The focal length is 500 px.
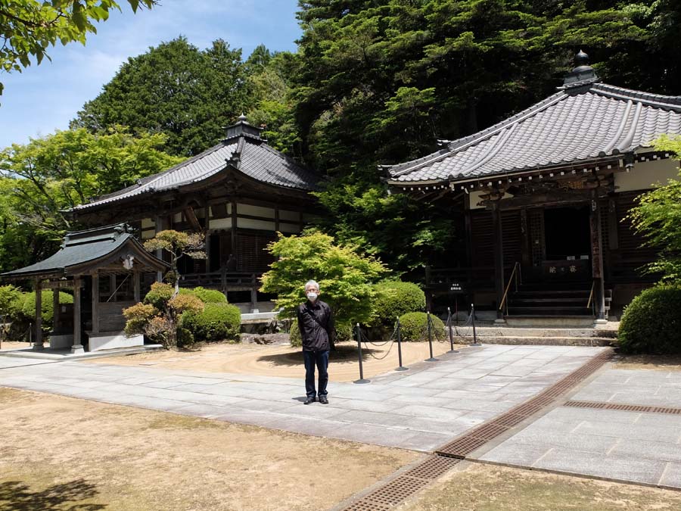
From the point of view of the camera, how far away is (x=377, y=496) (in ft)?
12.9

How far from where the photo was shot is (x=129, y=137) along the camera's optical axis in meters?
29.7

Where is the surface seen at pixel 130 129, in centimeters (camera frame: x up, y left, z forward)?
(958, 1601, 3812)

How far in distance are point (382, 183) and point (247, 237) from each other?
21.9 feet

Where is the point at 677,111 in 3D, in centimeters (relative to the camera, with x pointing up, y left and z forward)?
(414, -971, 1440)

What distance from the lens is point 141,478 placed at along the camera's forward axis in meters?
4.50

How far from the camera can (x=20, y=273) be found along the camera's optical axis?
15.8 meters

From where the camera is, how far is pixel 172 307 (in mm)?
15602

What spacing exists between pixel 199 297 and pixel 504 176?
10.8m

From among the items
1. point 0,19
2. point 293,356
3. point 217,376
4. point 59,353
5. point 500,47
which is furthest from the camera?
point 500,47

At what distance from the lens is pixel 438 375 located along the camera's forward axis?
9.19 m

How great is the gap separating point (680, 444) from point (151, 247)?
16.4 m

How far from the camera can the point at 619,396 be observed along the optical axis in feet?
22.7

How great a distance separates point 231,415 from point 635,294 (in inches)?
488

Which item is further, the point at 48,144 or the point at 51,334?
the point at 48,144

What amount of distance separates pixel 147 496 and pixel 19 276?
14.7 meters

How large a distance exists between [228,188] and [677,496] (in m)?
18.9

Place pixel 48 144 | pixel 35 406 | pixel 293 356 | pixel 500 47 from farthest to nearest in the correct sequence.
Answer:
pixel 48 144, pixel 500 47, pixel 293 356, pixel 35 406

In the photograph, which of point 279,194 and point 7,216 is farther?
point 7,216

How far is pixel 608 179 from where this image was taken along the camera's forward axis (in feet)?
43.0

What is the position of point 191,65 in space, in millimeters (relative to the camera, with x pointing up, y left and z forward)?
(16248, 12720, 42781)

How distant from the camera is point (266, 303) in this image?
2109cm

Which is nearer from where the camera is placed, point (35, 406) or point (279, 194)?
point (35, 406)
